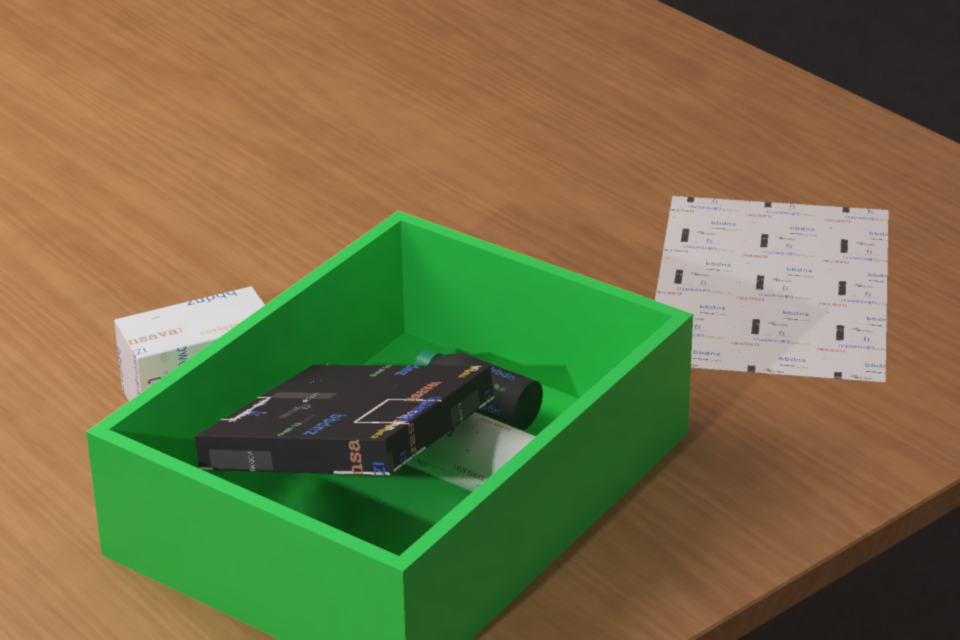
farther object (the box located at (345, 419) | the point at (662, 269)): The point at (662, 269).
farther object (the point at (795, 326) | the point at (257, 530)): The point at (795, 326).
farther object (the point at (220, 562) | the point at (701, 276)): The point at (701, 276).
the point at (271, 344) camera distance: 1.97 m.
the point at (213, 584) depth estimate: 1.82 m.
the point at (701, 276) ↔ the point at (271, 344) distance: 0.46 m.
